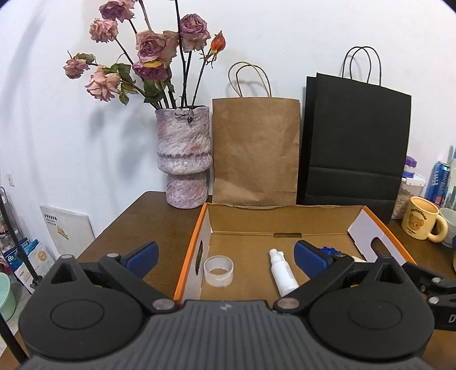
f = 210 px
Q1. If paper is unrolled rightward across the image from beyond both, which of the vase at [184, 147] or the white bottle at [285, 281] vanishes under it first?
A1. the vase

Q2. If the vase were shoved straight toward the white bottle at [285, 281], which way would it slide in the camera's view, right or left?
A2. right

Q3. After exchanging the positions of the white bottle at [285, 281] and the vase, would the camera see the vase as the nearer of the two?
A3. yes

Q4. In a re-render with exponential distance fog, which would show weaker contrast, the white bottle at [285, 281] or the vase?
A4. the vase

